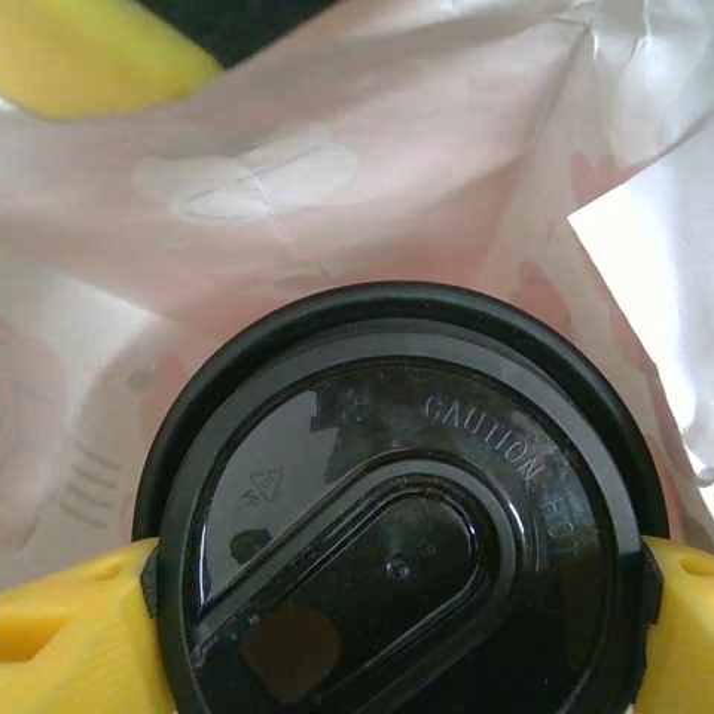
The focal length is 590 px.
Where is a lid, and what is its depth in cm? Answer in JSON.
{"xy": [400, 509], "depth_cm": 8.7}
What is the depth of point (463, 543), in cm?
8.7
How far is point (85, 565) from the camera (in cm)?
8.2
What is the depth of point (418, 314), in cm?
9.6
